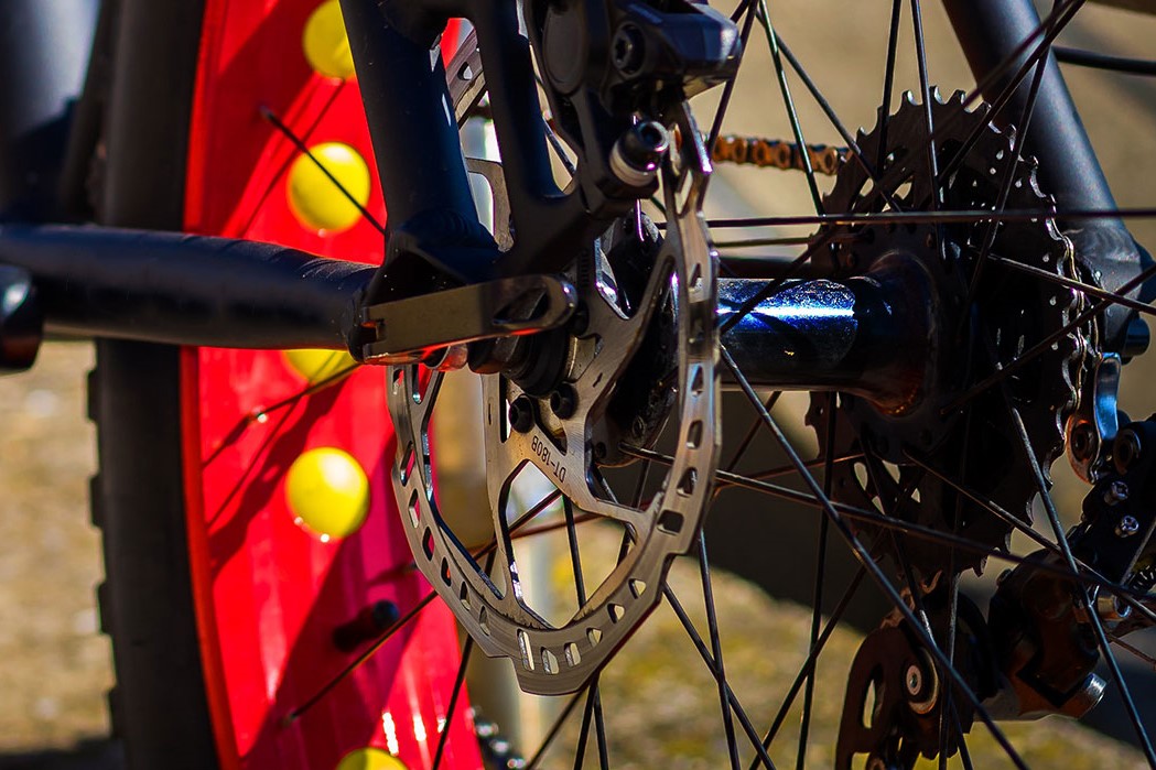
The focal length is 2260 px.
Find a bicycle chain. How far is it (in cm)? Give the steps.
Position in the image: (776, 154)
Endpoints: (711, 147), (842, 161)
Span in pixels = sqrt((842 - 711)**2 + (161 - 147)**2) = 132 px
Physical span ~ 5.2 cm
Depth = focal length * physical span / span in pixels = 2260 * 5.2 / 132 = 89.0 cm
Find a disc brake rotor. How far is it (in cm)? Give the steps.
Position in the image: (573, 448)
Endpoints: (518, 680), (680, 107)
Span in pixels = sqrt((680 - 518)**2 + (680 - 107)**2) = 595 px
Physical span ~ 17.0 cm
Depth = focal length * physical span / span in pixels = 2260 * 17.0 / 595 = 64.6 cm
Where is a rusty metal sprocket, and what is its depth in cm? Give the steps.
Position in the image: (963, 353)
Endpoints: (957, 96), (957, 572)
Span in pixels = 572 - 96 = 476 px
Physical span ~ 15.1 cm
Depth = focal length * physical span / span in pixels = 2260 * 15.1 / 476 = 71.7 cm
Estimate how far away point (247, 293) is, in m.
0.75
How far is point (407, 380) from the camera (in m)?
0.72
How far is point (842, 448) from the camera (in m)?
0.78
